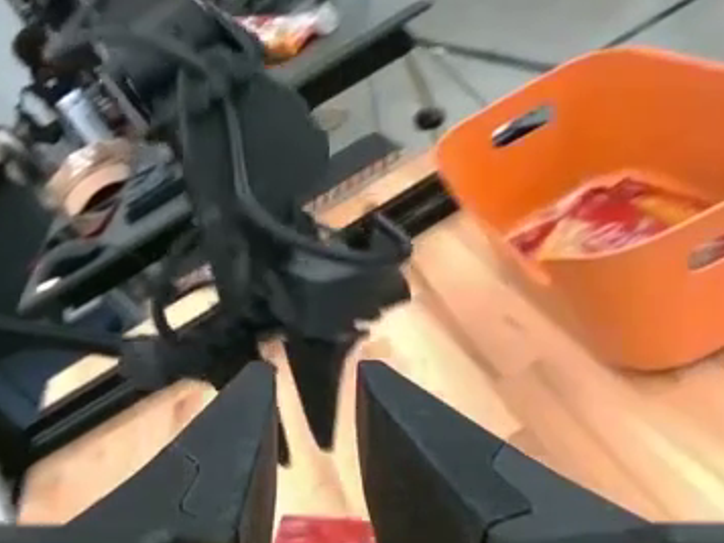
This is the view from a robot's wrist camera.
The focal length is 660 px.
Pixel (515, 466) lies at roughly 72 mm from the camera.
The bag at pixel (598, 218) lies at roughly 585 mm from the camera.
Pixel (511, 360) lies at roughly 529 mm from the camera.
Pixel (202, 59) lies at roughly 315 mm from the camera.
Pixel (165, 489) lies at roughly 62 mm from the camera.
